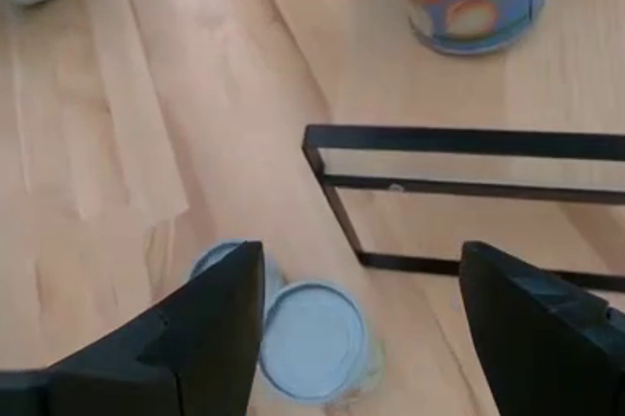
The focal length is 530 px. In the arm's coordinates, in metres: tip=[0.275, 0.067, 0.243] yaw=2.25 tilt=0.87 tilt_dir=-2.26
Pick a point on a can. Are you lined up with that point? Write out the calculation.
Can: pixel (322, 358)
Where the gripper would land if lowered straight down: (431, 388)
Error right in the image ≈ -0.054 m
Error up in the image ≈ 0.009 m
Image right, in the arm's axes = (cos(yaw), sin(yaw)) = (cos(2.25), sin(2.25)) = (-0.628, 0.778)
Image up, in the arm's axes = (-sin(yaw), cos(yaw)) = (-0.778, -0.628)
Move = error right · image right + error up · image up = -0.054 · (-0.628, 0.778) + 0.009 · (-0.778, -0.628) = (0.027, -0.048) m
Goal = tip + move = (0.275, 0.067) + (0.027, -0.048) = (0.302, 0.019) m
Distance to move = √(0.027² + (-0.048)²) = 0.055 m
Lined up (within 0.02 m)? 0.055 ≥ 0.02, so no
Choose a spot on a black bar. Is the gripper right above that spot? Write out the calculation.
Black bar: pixel (359, 183)
Where the gripper would land if lowered straight down: (431, 388)
Error right in the image ≈ -0.020 m
Error up in the image ≈ 0.077 m
Image right, in the arm's axes = (cos(yaw), sin(yaw)) = (cos(2.25), sin(2.25)) = (-0.628, 0.778)
Image up, in the arm's axes = (-sin(yaw), cos(yaw)) = (-0.778, -0.628)
Move = error right · image right + error up · image up = -0.020 · (-0.628, 0.778) + 0.077 · (-0.778, -0.628) = (-0.047, -0.064) m
Goal = tip + move = (0.275, 0.067) + (-0.047, -0.064) = (0.228, 0.003) m
Distance to move = √((-0.047)² + (-0.064)²) = 0.079 m
Lined up (within 0.02 m)? 0.079 ≥ 0.02, so no
